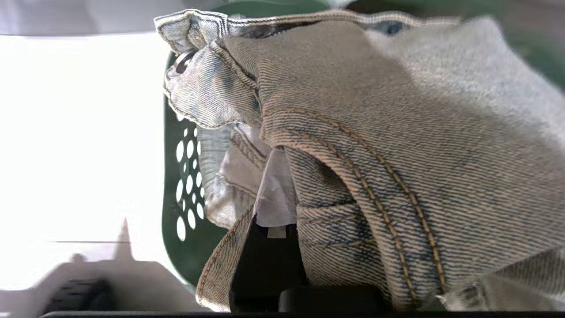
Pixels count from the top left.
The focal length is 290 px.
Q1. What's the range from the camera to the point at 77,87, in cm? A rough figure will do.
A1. approx. 53 centimetres

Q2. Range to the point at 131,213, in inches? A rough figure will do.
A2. approx. 22 inches

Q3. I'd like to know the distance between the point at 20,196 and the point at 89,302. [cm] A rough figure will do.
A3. approx. 24 centimetres

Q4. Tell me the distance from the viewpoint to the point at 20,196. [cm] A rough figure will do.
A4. approx. 54 centimetres

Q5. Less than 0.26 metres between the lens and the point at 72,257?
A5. no

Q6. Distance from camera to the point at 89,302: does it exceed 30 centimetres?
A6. yes

